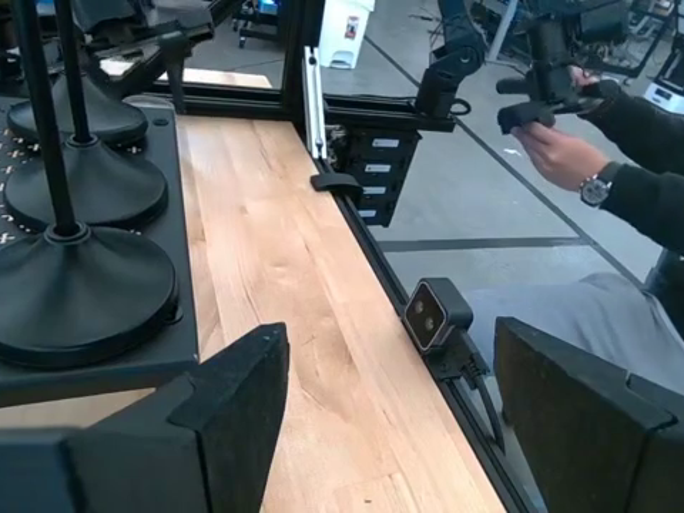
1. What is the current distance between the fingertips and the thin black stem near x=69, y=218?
About 11.8cm.
